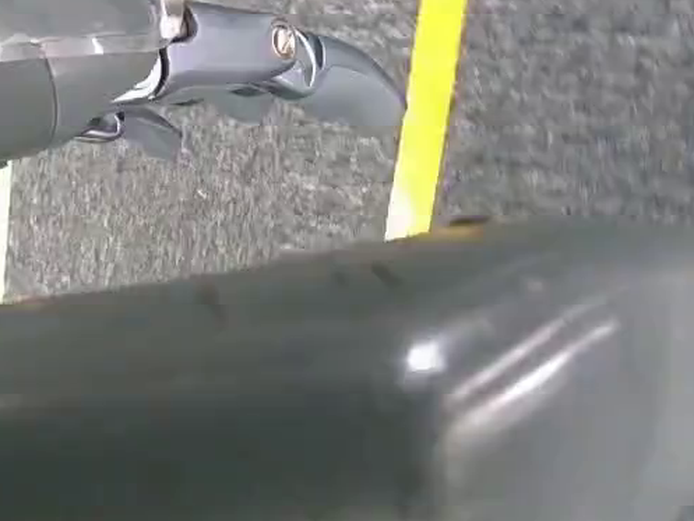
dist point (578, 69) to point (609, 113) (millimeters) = 46
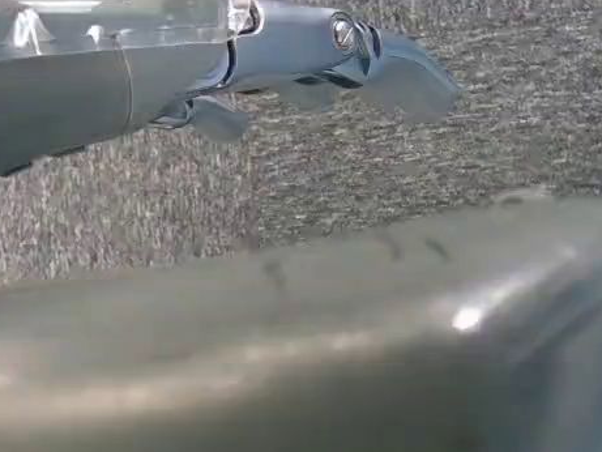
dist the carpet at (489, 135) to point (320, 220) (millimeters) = 219
